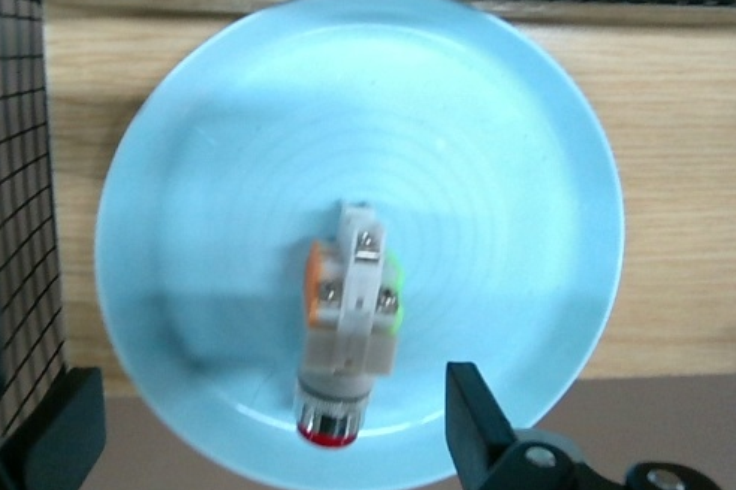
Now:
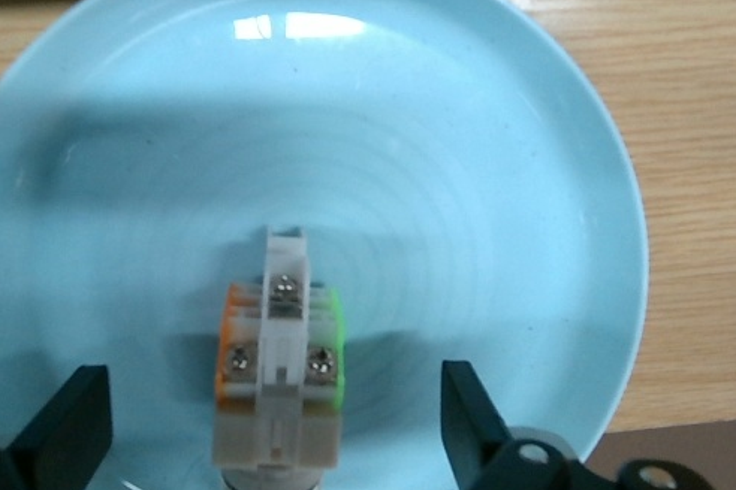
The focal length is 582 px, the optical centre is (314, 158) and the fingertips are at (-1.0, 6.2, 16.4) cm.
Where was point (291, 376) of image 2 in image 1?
[365, 305]
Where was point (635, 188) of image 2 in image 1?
[618, 191]
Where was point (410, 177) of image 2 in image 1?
[451, 169]
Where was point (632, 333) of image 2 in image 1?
[606, 303]
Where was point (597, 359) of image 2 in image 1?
[578, 318]
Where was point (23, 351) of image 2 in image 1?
[153, 284]
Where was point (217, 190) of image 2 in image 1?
[306, 169]
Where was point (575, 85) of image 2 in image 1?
[579, 109]
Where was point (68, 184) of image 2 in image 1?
[194, 158]
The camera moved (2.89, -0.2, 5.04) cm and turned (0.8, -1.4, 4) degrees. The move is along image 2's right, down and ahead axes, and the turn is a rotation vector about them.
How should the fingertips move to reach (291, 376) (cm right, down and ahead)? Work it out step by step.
Match in image 1: (365, 305)
Lens distortion: small
With the camera's turn undone = (365, 305) rotated by (-0.8, 1.4, -4) degrees = (390, 310)
Shift in x = 390 - 291 = 99 px
Pixels from centre = 390 - 314 = 76 px
Depth = (focal length × move right - pixels from centre × move ahead) / shift = (582 × 2.89 - 76 × 5.04) / 99 = (1681.98 - 383.04) / 99 = 1298.94 / 99 = 13.1 cm
Right of the camera = (x - centre x) × depth / focal length = (291 - 314) × 13.1 / 582 = -0.5 cm
Down from the camera = (y - centre y) × depth / focal length = (376 - 158) × 13.1 / 582 = 4.9 cm
From the fingertips = (right, down, depth) - fingertips = (-0.5, 4.9, 13.1) - (-1.0, 6.2, 16.4) = (0.5, -1.3, -3.3) cm
Would closing now pinch that exact spot? maybe
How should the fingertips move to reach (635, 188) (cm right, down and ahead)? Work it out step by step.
Match in image 1: (618, 191)
Lens distortion: small, but the point shifts too little to triangulate reliably
Estimated depth ≈ 15.3 cm
Right of the camera = (x - centre x) × depth / focal length = (635 - 314) × 15.3 / 582 = 8.4 cm
Down from the camera = (y - centre y) × depth / focal length = (188 - 158) × 15.3 / 582 = 0.8 cm
From the fingertips = (right, down, depth) - fingertips = (8.4, 0.8, 15.3) - (-1.0, 6.2, 16.4) = (9.4, -5.4, -1.1) cm
Would closing now pinch that exact spot? no
